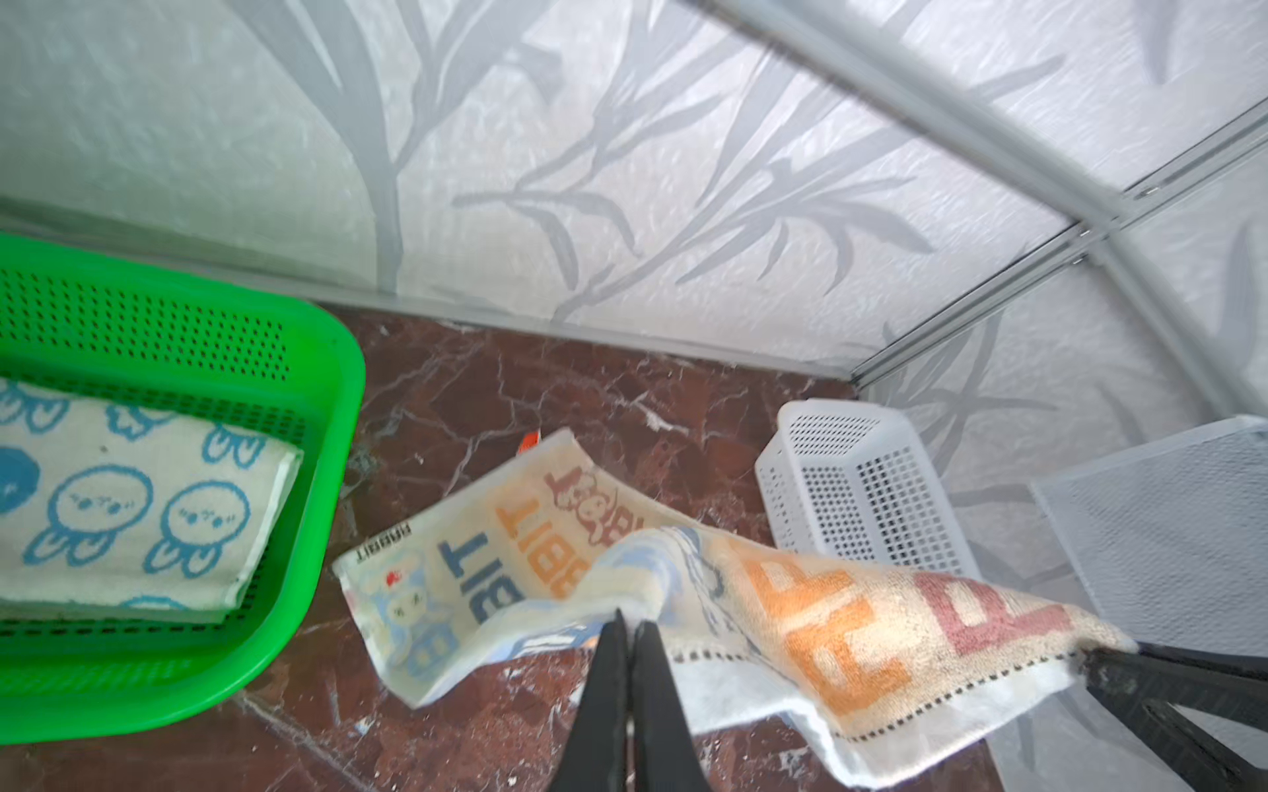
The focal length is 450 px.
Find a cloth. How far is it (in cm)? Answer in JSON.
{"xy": [895, 658], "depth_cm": 17.4}
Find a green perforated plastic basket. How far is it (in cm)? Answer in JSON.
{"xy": [112, 328], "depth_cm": 33.5}
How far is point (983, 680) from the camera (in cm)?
16.9
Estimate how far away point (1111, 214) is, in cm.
55.3
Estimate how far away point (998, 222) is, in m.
0.60
